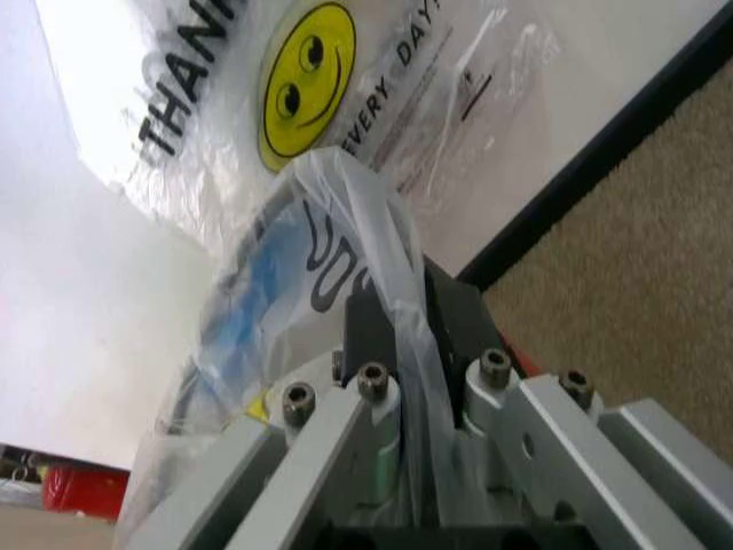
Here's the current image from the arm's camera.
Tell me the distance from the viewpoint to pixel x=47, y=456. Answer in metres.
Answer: About 0.745 m
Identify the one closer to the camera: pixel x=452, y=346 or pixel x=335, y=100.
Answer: Pixel x=452, y=346
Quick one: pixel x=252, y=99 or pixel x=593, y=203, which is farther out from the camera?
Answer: Pixel x=593, y=203
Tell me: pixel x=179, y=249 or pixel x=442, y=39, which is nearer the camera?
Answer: Pixel x=442, y=39
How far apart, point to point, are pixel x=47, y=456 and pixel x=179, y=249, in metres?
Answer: About 0.580 m
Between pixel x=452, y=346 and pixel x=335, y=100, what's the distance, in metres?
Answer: About 0.269 m
